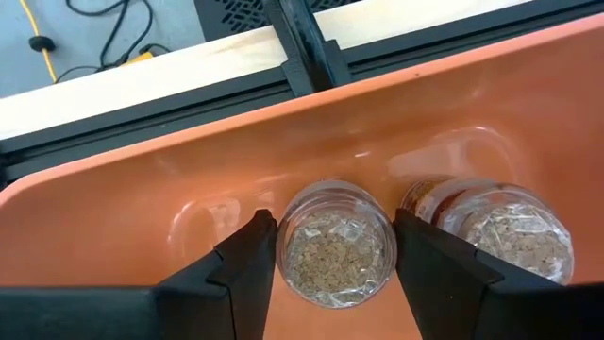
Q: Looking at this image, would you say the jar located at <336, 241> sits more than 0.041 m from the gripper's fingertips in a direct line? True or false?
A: False.
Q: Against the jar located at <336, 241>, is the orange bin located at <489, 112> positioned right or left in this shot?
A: Right.
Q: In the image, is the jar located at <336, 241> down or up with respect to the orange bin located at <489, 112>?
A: Down.
